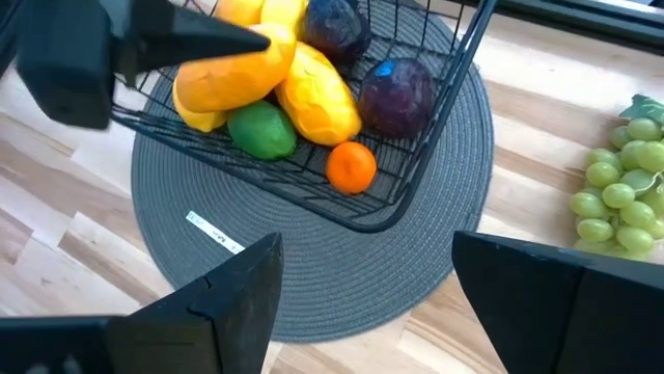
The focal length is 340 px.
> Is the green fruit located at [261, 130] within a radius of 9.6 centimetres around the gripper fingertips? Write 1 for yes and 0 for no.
0
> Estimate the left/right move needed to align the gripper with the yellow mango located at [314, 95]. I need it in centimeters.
Relative to the jaws, the side-to-side position of the yellow mango located at [314, 95] is 3.1 centimetres to the left.
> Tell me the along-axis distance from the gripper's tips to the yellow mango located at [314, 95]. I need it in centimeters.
Measured along the approach axis, the fingertips are short of the yellow mango located at [314, 95] by 19.7 centimetres.
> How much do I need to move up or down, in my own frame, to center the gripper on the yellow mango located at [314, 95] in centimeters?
Viewed through the wrist-mounted camera, the yellow mango located at [314, 95] is displaced vertically from the gripper's boresight by 2.9 centimetres up.
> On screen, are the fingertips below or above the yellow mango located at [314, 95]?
The fingertips appear below the yellow mango located at [314, 95] in the photo.
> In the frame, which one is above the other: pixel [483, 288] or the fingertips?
In the frame, the fingertips are above pixel [483, 288].
